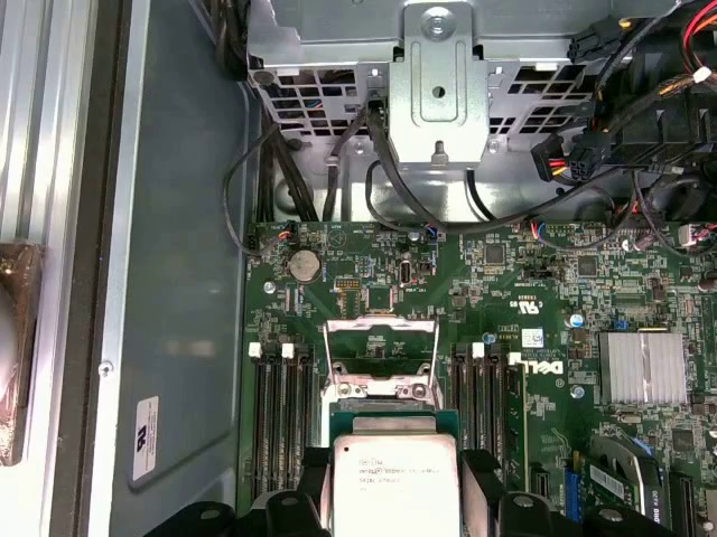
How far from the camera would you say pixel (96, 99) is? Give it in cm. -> 15.2 cm.
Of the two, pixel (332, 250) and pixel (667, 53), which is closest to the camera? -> Pixel (667, 53).
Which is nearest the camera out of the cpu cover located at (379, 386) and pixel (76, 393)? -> Pixel (76, 393).
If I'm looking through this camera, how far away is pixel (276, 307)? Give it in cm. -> 29.1 cm.
